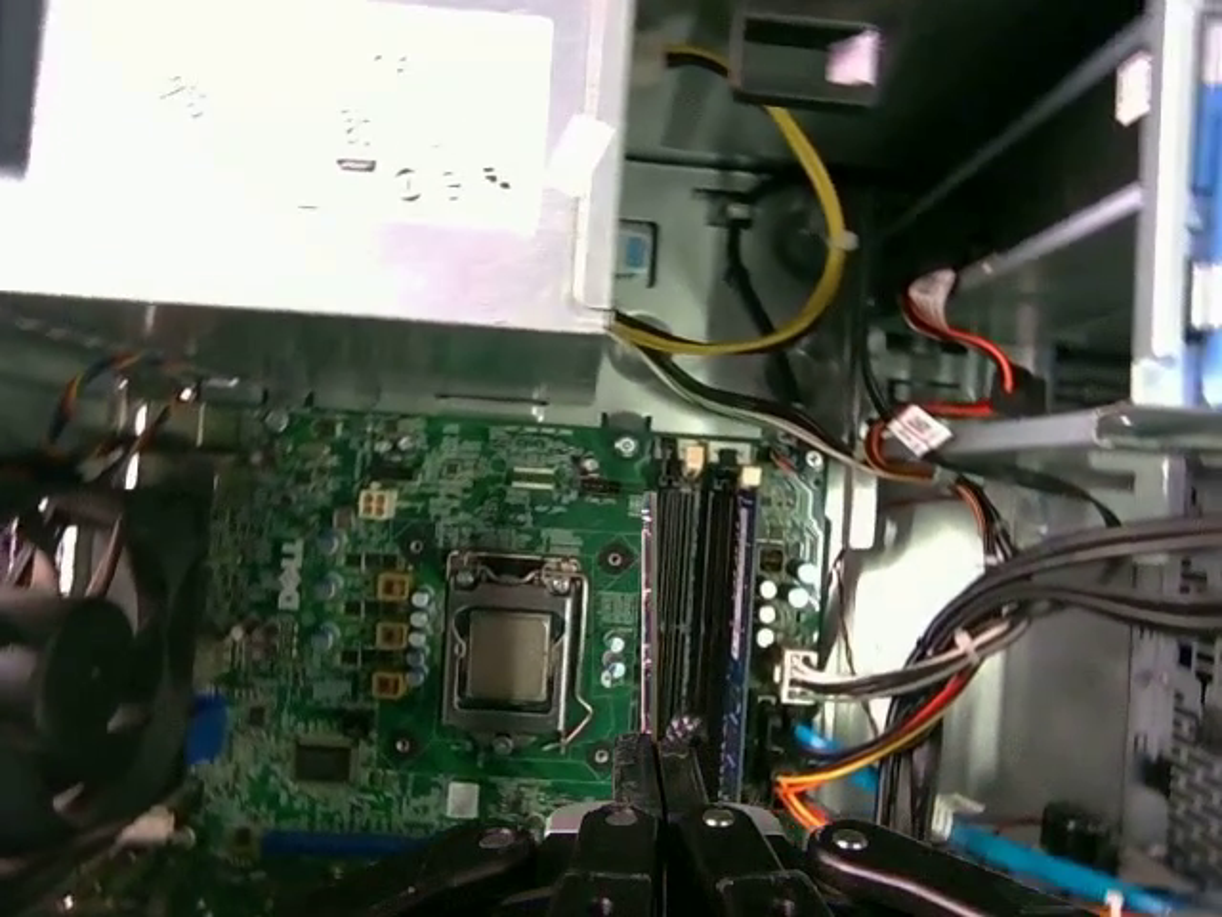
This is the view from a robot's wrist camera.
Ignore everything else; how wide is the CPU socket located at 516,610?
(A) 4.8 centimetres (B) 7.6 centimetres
(A)

